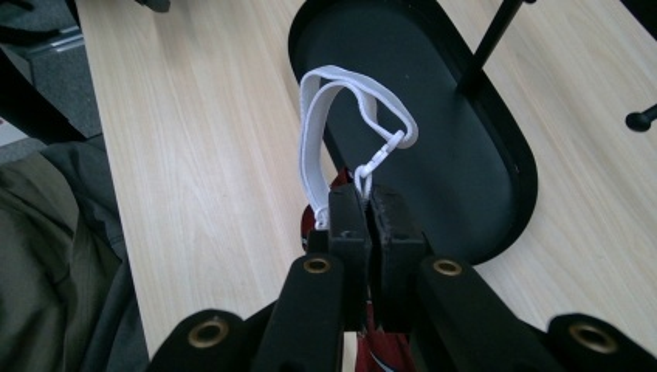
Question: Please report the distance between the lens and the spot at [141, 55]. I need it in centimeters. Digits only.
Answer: 36.2

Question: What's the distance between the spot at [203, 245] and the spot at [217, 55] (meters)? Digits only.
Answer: 0.199

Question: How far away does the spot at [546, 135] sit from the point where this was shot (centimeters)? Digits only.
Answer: 31.2

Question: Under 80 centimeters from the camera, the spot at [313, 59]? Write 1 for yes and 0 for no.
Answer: 1

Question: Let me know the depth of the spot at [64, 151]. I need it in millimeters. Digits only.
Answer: 442

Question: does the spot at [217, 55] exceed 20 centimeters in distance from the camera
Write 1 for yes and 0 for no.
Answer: 1

